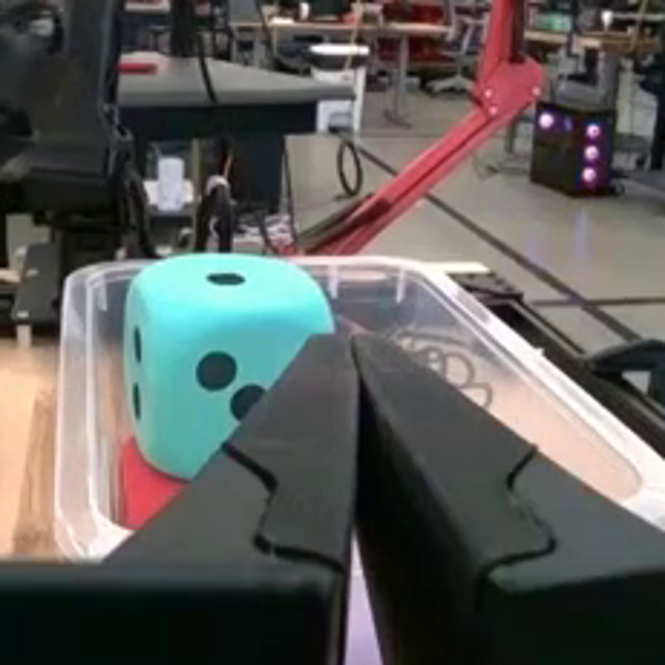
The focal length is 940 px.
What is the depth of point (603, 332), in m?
3.079
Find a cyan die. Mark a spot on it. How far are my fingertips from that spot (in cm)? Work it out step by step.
Where the fingertips would meet: at (352, 370), depth ~ 10.9 cm
Cyan die: at (223, 309), depth ~ 38.3 cm
Forward = object depth - fingertip depth = 38.3 - 10.9 = 27.4 cm
Right of the fingertips ~ -2.6 cm
Down from the fingertips ~ 2.2 cm
Total distance = sqrt(forward**2 + right**2 + down**2) = sqrt(27.4**2 + (-2.6)**2 + 2.2**2) = 27.6 cm
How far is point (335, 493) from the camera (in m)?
0.069
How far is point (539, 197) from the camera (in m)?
4.811
